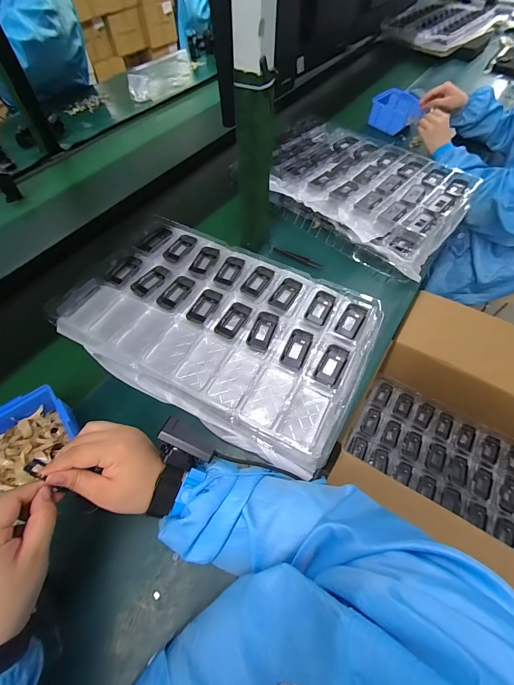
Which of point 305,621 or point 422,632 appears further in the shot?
point 305,621

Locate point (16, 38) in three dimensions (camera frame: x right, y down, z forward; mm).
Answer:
(-609, -770, 770)

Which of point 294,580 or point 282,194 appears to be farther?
point 282,194

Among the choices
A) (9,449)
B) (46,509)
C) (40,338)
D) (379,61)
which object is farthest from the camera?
(379,61)

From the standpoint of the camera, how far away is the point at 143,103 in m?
0.983

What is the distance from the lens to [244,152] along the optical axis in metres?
0.470

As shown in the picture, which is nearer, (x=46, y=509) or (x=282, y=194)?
(x=46, y=509)

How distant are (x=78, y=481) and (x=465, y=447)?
884mm

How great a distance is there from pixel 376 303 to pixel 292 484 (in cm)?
32.7

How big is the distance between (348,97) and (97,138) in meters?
1.221

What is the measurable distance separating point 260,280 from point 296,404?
237 millimetres

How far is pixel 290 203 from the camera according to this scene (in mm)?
701

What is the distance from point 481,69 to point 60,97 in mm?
1555

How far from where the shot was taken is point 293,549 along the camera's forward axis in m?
0.325

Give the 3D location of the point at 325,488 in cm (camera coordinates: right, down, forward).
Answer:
(8.4, 17.8, 37.1)

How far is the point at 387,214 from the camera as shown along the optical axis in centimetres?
63.0

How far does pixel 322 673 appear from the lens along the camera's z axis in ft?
0.640

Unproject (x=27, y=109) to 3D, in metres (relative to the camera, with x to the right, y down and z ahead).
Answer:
(-0.529, -0.536, 0.699)

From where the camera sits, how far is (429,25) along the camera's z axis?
3.930 feet

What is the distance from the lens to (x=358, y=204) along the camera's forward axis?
2.070ft

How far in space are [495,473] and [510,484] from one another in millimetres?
36

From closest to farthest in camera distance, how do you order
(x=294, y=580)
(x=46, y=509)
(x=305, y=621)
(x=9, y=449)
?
(x=305, y=621) → (x=294, y=580) → (x=46, y=509) → (x=9, y=449)

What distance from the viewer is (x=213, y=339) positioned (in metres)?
0.494
